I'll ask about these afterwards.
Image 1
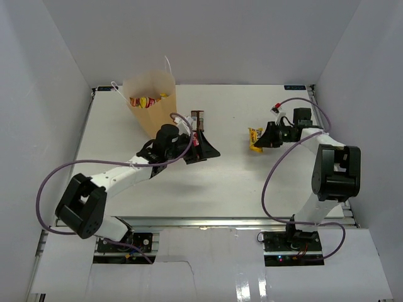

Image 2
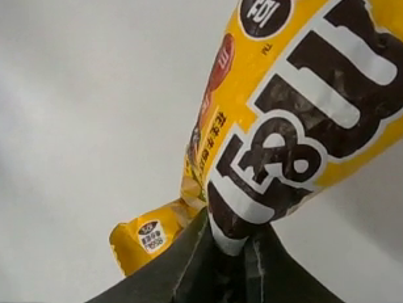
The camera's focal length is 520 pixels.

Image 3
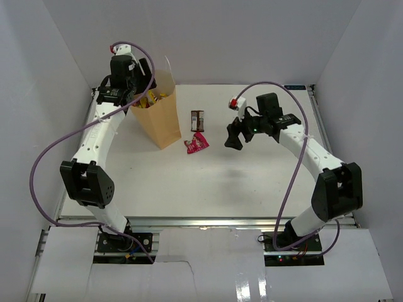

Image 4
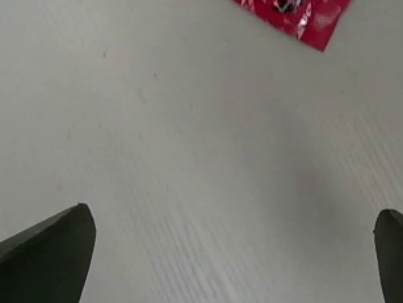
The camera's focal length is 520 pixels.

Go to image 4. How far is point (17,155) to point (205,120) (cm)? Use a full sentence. A straight line from point (17,155) to point (205,120) would be 12.7 cm long.
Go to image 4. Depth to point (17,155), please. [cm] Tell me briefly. In camera coordinates, point (17,155) has a depth of 34.8 cm.
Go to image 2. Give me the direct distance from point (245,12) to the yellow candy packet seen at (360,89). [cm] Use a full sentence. The segment joining point (245,12) and the yellow candy packet seen at (360,89) has a length of 3.2 cm.
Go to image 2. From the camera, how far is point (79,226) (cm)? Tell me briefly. Measured from the camera, point (79,226) is 33.1 cm away.
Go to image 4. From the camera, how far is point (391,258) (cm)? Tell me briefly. The range from the camera to point (391,258) is 12.9 cm.
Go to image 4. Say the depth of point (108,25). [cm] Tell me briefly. The depth of point (108,25) is 34.0 cm.
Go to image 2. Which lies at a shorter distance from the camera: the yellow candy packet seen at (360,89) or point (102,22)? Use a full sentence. From the camera's viewpoint, the closer of the yellow candy packet seen at (360,89) and point (102,22) is the yellow candy packet seen at (360,89).
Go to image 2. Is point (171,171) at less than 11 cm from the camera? no
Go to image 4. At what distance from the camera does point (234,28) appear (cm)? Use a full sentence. The estimated depth of point (234,28) from the camera is 31.9 cm.
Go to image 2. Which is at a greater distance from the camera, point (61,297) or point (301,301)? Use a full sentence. Between point (301,301) and point (61,297), the one that lies farther from the camera is point (61,297).
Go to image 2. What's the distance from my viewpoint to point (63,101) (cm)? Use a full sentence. From where the picture was taken, point (63,101) is about 33.7 cm away.
